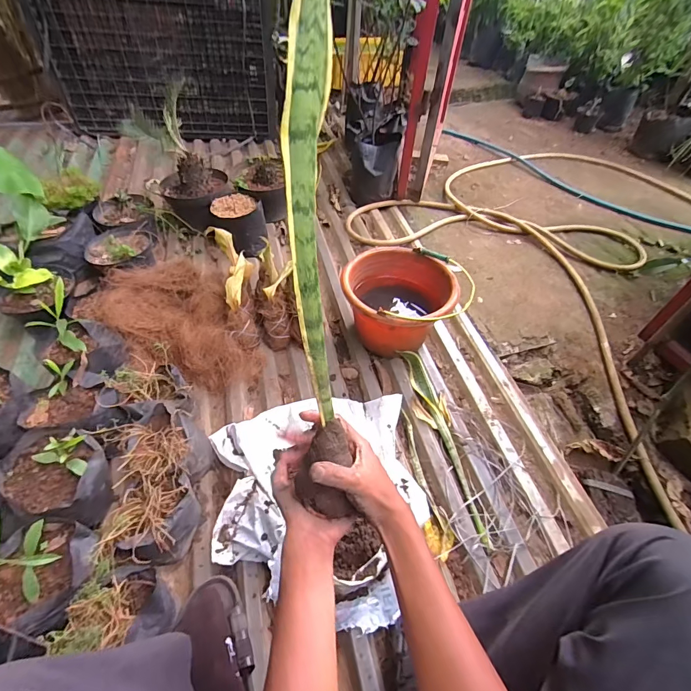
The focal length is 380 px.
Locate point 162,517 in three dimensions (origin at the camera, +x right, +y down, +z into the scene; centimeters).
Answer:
(-30.6, 28.8, 63.8)

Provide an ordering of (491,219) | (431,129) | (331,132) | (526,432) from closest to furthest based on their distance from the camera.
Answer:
(526,432), (431,129), (491,219), (331,132)

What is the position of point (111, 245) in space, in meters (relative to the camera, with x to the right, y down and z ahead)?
(-0.651, -0.276, 1.056)

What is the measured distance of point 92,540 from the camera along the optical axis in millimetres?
600

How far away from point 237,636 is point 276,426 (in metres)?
0.367

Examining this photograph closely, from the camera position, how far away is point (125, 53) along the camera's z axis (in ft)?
5.127

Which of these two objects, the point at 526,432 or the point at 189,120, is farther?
the point at 189,120

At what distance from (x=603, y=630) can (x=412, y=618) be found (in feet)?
0.555

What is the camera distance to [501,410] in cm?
91.8

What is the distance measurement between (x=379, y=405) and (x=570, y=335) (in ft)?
2.199

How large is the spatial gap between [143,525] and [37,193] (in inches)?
32.12

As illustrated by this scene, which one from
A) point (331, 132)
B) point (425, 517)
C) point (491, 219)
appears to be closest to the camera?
point (425, 517)

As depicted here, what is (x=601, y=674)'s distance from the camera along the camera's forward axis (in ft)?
1.059

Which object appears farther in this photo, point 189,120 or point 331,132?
point 331,132

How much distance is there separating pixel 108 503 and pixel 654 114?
2860 mm

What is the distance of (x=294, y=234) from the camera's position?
32.3 cm

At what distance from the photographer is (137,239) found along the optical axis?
42.71 inches

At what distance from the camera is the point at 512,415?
904 millimetres

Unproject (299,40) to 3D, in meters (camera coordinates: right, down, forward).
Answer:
(-0.032, -0.214, 0.266)

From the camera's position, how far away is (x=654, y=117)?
196.0cm

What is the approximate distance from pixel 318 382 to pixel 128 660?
31.5 cm

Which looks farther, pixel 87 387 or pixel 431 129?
pixel 431 129

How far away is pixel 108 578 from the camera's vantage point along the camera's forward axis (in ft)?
1.883
